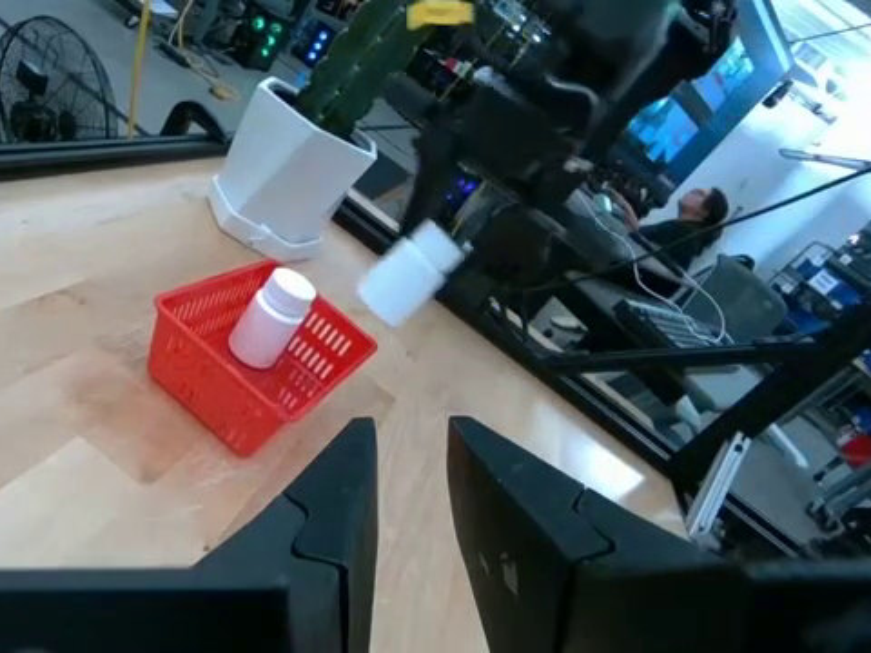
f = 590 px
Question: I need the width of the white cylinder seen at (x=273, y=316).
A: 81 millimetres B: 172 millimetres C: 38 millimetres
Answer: C

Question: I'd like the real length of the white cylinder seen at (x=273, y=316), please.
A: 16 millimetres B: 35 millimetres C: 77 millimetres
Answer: C

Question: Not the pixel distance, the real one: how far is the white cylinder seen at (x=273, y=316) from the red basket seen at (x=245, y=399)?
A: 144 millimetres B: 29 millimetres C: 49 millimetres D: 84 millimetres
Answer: D

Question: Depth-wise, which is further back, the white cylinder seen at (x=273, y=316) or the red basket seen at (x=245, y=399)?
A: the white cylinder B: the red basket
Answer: A

